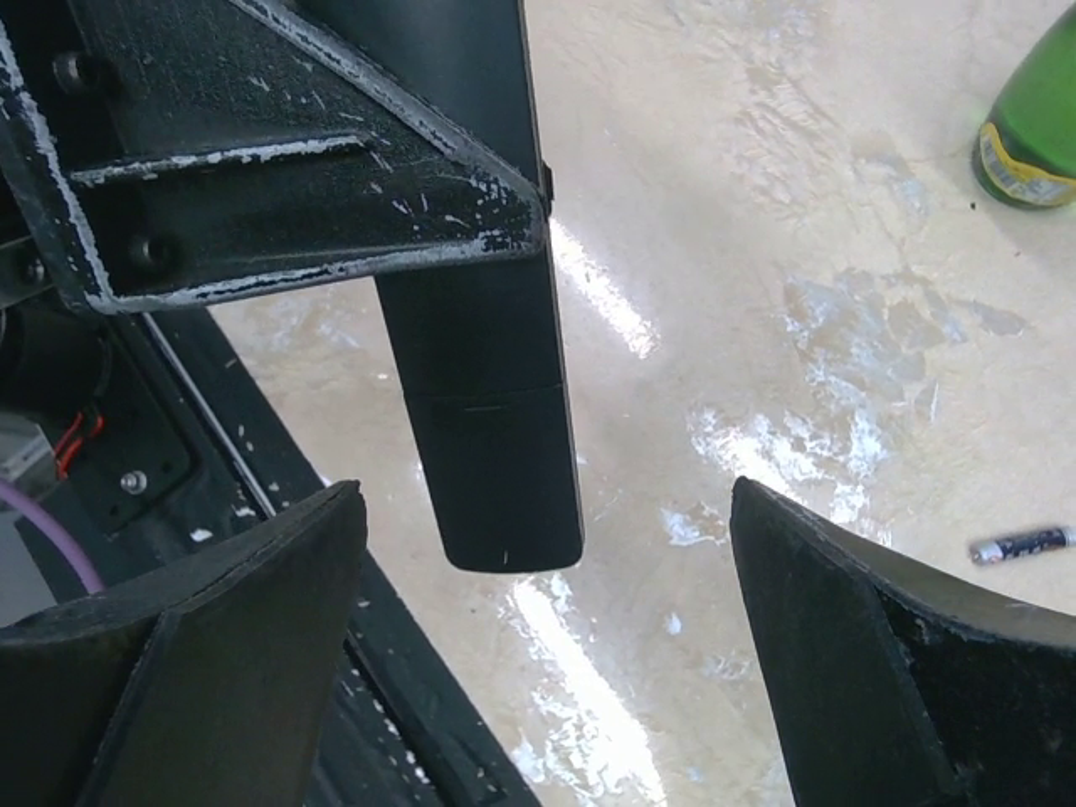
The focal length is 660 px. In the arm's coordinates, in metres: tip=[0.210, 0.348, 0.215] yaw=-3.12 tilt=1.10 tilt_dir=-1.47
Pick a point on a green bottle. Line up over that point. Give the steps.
Green bottle: at (1026, 150)
Going straight down, the gripper lands at: (556, 499)
Offset right in the image ≈ 0.192 m
Offset up in the image ≈ 0.162 m
Image right, in the arm's axes = (cos(yaw), sin(yaw)) = (cos(-3.12), sin(-3.12)) = (-1.000, -0.022)
Image up, in the arm's axes = (-sin(yaw), cos(yaw)) = (0.022, -1.000)
Move = offset right · image right + offset up · image up = 0.192 · (-1.000, -0.022) + 0.162 · (0.022, -1.000) = (-0.188, -0.166) m
New position = tip + move = (0.210, 0.348) + (-0.188, -0.166) = (0.022, 0.182) m
Length of the move = √((-0.188)² + (-0.166)²) = 0.251 m
Lined up before moving (within 0.02 m)? 0.251 ≥ 0.02, so no
